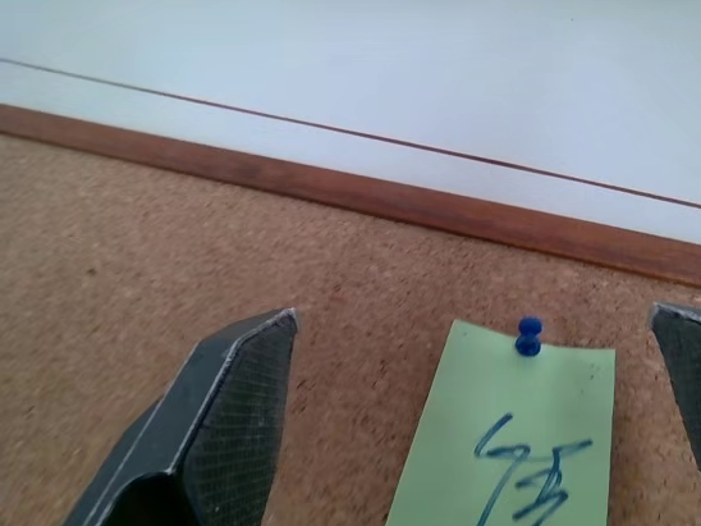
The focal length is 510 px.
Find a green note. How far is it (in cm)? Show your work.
Location: (507, 416)
Endpoints: (406, 460), (607, 474)
Size in pixels = sqrt((607 - 406)**2 + (474 - 460)**2) = 201 px
Physical size ~ 5.4 cm
Depth = focal length * physical size / size in pixels = 510 * 5.4 / 201 = 13.7 cm
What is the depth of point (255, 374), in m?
0.080
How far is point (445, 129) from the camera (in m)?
0.229
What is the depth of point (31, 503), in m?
0.139
